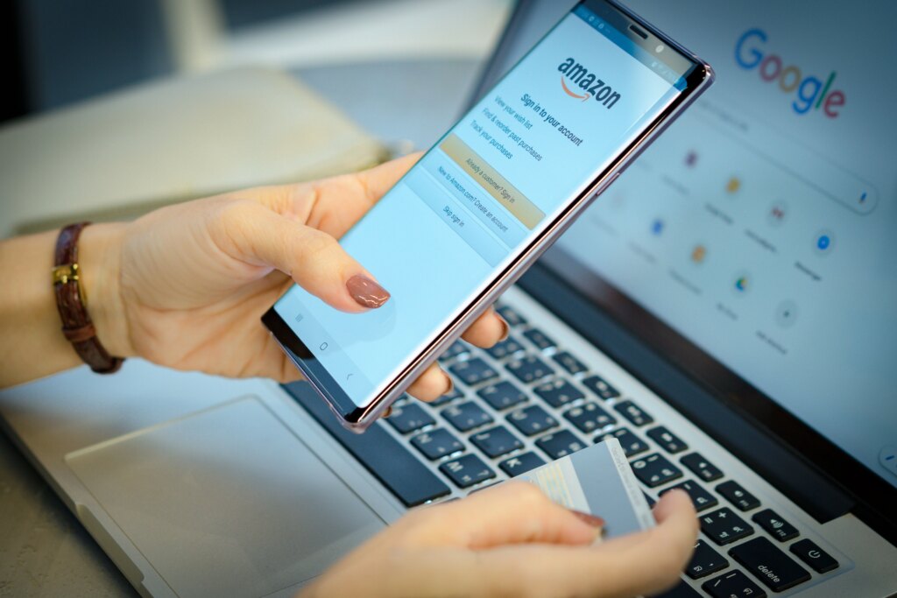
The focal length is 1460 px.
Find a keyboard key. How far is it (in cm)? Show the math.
Pixel: (376, 452)
Edges: (285, 385), (439, 496)
Size in the image = sqrt((439 - 285)^2 + (496 - 385)^2) = 190 px
Physical size: about 7.5 cm
Depth = focal length * physical size / size in the image = 1460 * 7.5 / 190 = 57.6 cm
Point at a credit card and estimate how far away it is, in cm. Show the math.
Pixel: (597, 487)
Edges: (542, 465), (653, 516)
Size in the image = sqrt((653 - 542)^2 + (516 - 465)^2) = 122 px
Physical size: about 4.1 cm
Depth = focal length * physical size / size in the image = 1460 * 4.1 / 122 = 49.1 cm
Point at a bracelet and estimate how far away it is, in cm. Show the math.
Pixel: (78, 303)
Edges: (60, 231), (98, 373)
Size in the image = sqrt((98 - 60)^2 + (373 - 231)^2) = 147 px
Physical size: about 6.2 cm
Depth = focal length * physical size / size in the image = 1460 * 6.2 / 147 = 61.6 cm
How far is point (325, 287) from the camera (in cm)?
53.7
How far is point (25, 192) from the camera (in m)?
0.727
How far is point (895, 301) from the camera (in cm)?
54.3
